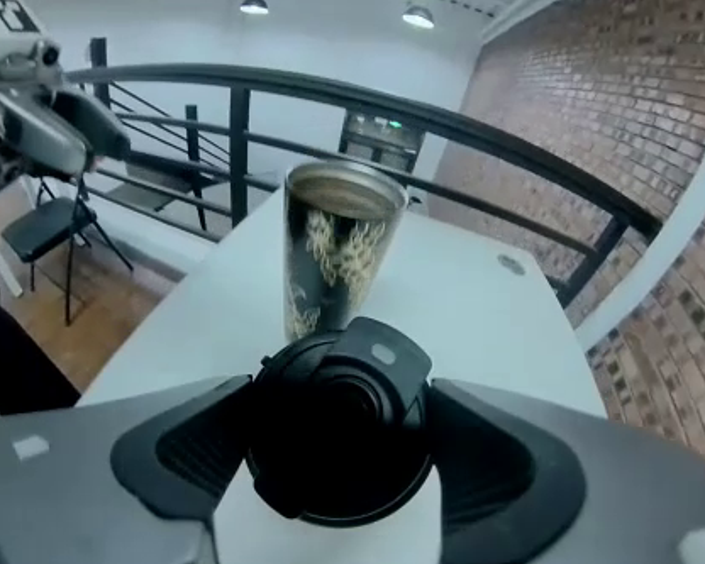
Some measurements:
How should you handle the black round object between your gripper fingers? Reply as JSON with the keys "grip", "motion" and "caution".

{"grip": "keep a firm, even hold on both sides", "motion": "lift it straight up before moving sideways", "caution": "avoid knocking over the tall patterned container just beyond it"}

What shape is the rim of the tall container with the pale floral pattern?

Round

distance from camera to the spot at (388, 70)?

3.907 m

what is distance of the lid at (338, 432) to the camera

0.101 m

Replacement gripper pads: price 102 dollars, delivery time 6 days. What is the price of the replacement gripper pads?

102 dollars

From where this photo was taken, how far away is the spot at (338, 254)?

0.157 m

Next, the distance between the spot at (338, 254) and the spot at (487, 97).

4.018 m

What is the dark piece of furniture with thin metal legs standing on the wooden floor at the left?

A folding chair

